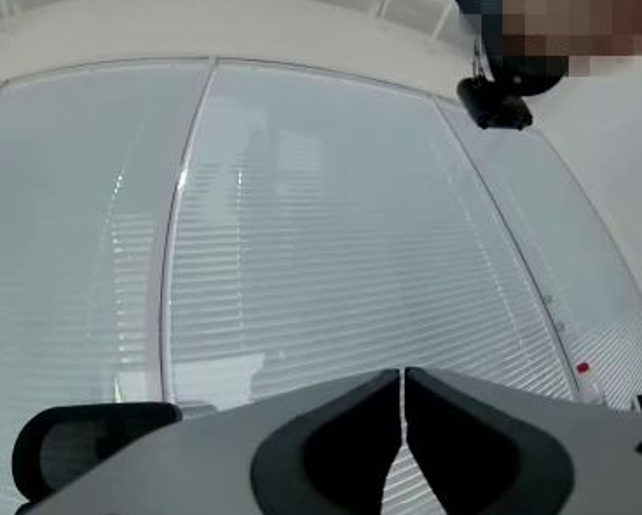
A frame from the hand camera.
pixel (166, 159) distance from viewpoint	71.3cm
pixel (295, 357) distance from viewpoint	55.1cm
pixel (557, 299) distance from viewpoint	71.8cm
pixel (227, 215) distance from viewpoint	67.8cm
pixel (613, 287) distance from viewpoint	80.7cm
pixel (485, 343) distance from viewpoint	61.2cm
